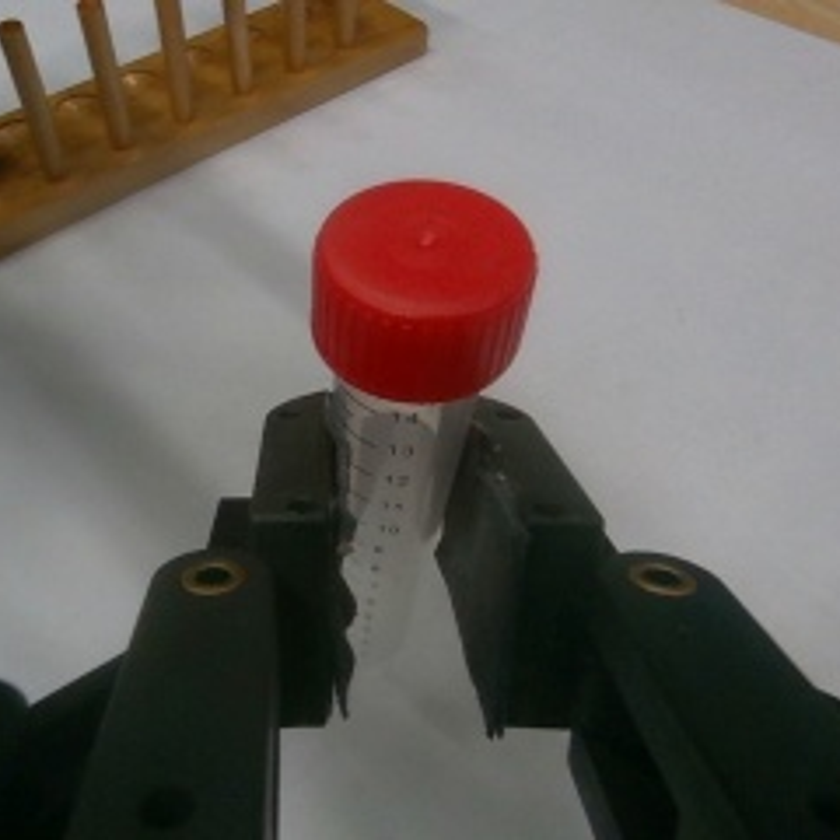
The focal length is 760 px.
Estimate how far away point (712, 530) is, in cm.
21.8
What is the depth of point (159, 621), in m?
0.065
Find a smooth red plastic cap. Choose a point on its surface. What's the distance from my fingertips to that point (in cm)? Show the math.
Where the fingertips would meet: pixel (377, 464), depth ≈ 11.2 cm
Smooth red plastic cap: pixel (425, 250), depth ≈ 6.0 cm
Ahead = object depth - fingertip depth = 6.0 - 11.2 = -5.2 cm
Right of the fingertips ≈ 0.0 cm
Down from the fingertips ≈ -2.0 cm
Total distance = sqrt(ahead^2 + right^2 + down^2) = sqrt((-5.2)^2 + 0.0^2 + (-2.0)^2) = 5.6 cm
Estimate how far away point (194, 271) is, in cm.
28.8
